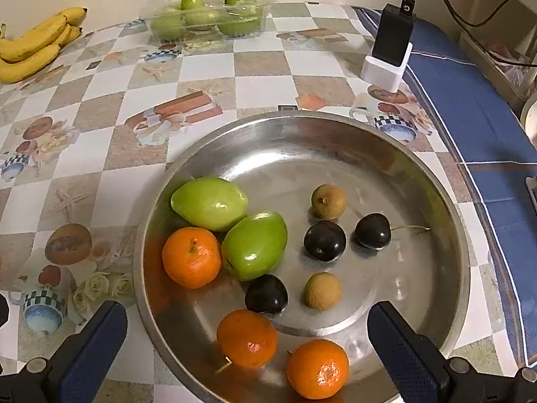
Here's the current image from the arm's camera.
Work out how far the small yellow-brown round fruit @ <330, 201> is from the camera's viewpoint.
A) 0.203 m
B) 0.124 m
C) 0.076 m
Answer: A
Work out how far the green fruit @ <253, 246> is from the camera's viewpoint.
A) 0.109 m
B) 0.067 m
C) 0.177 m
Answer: C
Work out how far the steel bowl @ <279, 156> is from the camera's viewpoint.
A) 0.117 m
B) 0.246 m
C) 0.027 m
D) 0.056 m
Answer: B
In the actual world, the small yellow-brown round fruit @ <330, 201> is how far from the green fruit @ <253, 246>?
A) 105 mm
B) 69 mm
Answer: B
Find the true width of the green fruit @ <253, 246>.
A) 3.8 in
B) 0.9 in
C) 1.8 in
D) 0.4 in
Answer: C
